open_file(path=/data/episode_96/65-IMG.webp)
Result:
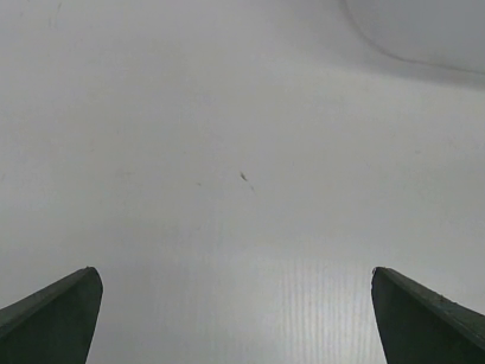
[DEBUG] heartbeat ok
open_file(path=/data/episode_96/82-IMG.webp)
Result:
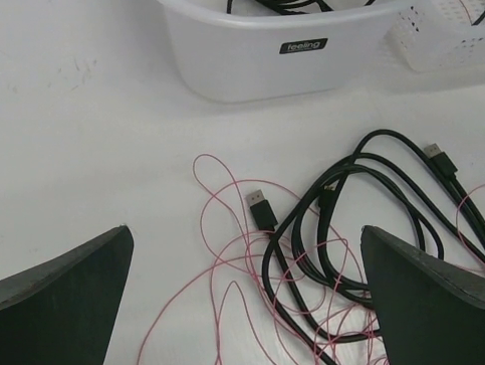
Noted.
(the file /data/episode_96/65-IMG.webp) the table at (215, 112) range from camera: 35.7 centimetres.
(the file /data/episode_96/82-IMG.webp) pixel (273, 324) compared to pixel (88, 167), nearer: Pixel (273, 324).
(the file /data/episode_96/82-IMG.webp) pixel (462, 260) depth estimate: 39.0 centimetres.
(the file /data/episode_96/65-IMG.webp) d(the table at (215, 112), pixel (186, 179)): 5.6 centimetres.
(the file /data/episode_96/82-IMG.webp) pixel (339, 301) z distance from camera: 36.3 centimetres.
